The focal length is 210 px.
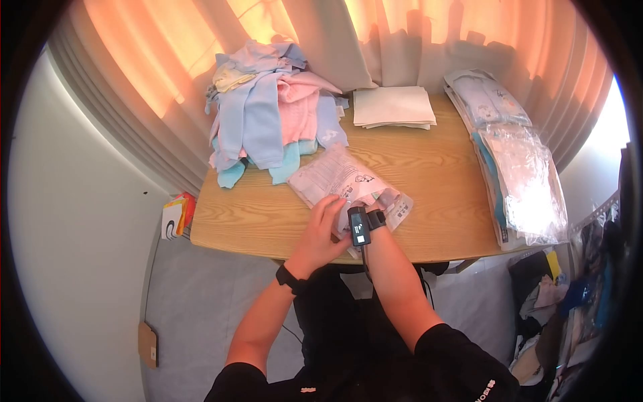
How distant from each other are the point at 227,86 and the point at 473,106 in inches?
29.74

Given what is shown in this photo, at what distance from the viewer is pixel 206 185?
637mm

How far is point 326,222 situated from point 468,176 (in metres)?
0.41

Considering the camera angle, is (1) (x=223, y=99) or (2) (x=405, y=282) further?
(1) (x=223, y=99)

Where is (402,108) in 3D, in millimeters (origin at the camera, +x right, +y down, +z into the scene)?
(247, -272, 579)

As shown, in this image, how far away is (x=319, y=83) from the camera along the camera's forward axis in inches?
21.99

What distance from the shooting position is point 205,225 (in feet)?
1.86

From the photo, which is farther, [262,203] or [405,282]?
[262,203]

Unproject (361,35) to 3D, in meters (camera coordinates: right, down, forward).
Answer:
(0.109, -0.471, 0.471)

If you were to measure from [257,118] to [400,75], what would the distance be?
1.686 ft

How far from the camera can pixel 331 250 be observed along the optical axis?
384 mm

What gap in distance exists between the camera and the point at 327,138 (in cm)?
60.7

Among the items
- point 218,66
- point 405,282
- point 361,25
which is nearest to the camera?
point 405,282

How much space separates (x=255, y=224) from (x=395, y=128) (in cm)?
50.3

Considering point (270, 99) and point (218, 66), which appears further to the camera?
point (218, 66)

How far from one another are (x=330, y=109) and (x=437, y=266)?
629 mm

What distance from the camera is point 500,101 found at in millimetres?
433

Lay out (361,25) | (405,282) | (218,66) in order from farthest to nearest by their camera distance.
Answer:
(218,66)
(361,25)
(405,282)

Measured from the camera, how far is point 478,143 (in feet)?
1.42

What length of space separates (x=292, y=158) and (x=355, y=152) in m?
0.18

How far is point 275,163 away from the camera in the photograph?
1.925ft

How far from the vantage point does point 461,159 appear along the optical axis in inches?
19.17

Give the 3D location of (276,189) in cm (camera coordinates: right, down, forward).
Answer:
(-13.4, -1.2, 56.4)
